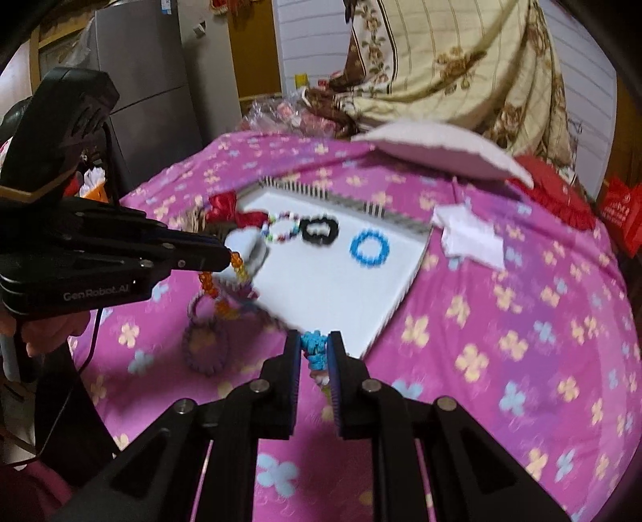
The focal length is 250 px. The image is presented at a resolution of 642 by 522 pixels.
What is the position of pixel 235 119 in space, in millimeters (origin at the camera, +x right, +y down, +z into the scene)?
(-511, -1068, 1392)

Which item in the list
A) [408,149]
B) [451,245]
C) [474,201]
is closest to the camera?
[451,245]

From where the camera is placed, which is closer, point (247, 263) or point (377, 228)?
point (247, 263)

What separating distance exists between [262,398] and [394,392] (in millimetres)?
45

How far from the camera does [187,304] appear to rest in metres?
0.295

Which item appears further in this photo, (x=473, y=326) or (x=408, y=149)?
(x=408, y=149)

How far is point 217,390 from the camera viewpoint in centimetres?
21.4

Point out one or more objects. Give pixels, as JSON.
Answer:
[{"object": "multicoloured flower bracelet", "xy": [315, 349]}, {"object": "purple spiral hair tie", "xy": [205, 341]}]

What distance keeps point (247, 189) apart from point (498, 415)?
508 mm

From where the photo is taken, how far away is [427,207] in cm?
41.1

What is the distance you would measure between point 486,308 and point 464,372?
98 mm

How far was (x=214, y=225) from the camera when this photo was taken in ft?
1.179

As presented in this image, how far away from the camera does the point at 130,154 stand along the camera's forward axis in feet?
3.036

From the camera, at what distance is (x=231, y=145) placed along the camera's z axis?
2.388 ft

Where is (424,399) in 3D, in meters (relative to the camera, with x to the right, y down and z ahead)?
(0.107, 0.117, 0.190)

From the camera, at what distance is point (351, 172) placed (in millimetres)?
525

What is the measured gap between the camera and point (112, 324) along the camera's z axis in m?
0.273

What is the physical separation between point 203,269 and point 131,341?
22.0 cm
